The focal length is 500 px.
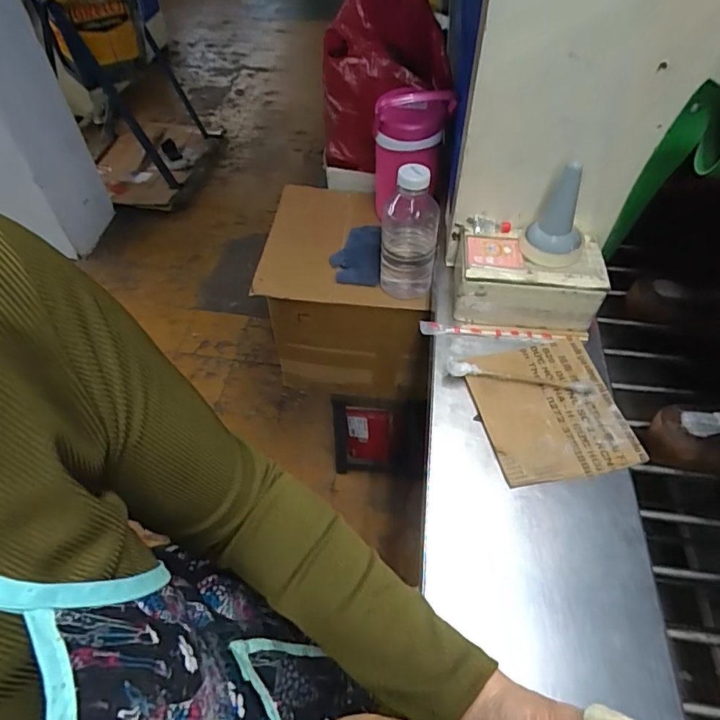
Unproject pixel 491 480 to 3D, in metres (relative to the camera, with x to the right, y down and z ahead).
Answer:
(0.155, 0.142, 0.597)

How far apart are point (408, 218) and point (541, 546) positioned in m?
0.544

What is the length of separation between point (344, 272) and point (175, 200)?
1700 millimetres

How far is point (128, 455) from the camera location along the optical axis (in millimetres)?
225

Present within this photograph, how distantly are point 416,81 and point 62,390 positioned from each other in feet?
2.940

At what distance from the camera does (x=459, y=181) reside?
730mm

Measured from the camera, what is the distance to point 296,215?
3.659ft

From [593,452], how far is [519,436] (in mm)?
90

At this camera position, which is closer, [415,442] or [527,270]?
[527,270]

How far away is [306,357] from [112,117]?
2.148m

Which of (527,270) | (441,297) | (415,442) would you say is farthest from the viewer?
(415,442)

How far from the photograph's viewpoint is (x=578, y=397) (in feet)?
2.183

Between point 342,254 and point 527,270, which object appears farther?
point 342,254

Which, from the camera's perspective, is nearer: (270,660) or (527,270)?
(270,660)

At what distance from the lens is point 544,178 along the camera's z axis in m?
0.699

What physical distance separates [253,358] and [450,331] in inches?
44.50

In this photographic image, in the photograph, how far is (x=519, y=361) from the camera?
69.2cm

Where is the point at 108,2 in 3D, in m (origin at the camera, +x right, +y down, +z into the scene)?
(-0.923, -1.313, 1.819)

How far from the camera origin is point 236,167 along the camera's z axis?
2.526m

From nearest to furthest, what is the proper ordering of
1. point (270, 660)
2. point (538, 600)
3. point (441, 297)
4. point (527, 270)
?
point (270, 660)
point (538, 600)
point (527, 270)
point (441, 297)

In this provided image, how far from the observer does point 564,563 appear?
0.545 metres

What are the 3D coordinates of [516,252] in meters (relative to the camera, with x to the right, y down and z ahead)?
(0.225, -0.156, 0.729)

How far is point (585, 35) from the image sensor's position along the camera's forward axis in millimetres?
562
